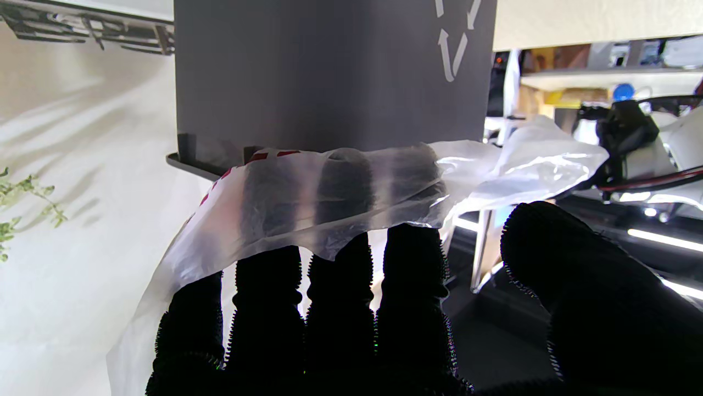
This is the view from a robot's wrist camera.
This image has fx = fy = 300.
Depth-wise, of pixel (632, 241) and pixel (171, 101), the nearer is pixel (171, 101).
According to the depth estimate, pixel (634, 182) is 12.0 inches from the camera.
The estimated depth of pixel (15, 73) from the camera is 11.8 inches.
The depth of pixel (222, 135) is 6.7 inches.
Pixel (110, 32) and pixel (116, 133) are 4.7 inches apart.
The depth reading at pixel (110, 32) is 13.9 inches.
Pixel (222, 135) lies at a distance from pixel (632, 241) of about 160.0 inches.
